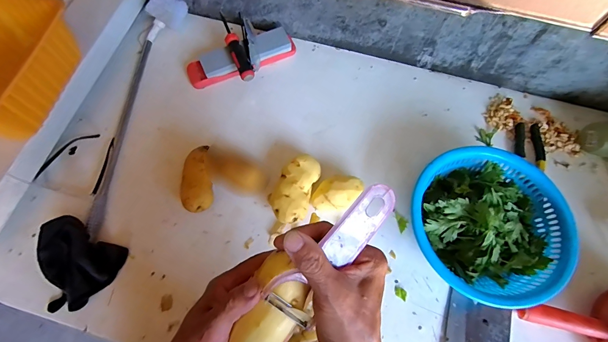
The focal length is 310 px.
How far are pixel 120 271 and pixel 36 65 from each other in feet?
1.201

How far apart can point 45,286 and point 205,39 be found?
57.9cm

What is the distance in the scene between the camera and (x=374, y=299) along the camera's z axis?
264mm

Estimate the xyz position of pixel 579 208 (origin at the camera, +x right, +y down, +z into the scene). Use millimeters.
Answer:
(532, 72, 605)

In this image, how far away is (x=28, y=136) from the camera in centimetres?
54.3

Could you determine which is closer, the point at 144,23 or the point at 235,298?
the point at 235,298

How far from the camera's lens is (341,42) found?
722mm

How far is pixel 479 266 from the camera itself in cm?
50.4

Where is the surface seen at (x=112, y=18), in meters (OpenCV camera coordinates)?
(-0.404, -0.322, 0.663)

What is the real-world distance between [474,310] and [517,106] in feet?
1.477

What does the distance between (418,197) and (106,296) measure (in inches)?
22.03

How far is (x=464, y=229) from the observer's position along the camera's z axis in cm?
53.7

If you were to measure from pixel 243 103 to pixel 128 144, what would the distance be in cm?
24.7

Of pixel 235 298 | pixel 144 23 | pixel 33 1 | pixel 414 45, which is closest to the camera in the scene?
pixel 235 298

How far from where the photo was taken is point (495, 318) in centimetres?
53.1

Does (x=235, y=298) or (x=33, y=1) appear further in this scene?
(x=33, y=1)

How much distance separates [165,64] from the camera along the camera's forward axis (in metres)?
0.699

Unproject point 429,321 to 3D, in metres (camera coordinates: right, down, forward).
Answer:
(0.213, 0.257, 0.533)

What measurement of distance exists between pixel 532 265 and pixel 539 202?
118mm

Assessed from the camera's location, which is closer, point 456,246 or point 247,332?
point 247,332

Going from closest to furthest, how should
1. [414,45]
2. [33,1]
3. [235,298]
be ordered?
[235,298] → [33,1] → [414,45]

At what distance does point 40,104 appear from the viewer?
1.766ft

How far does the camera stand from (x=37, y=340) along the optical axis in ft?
3.973
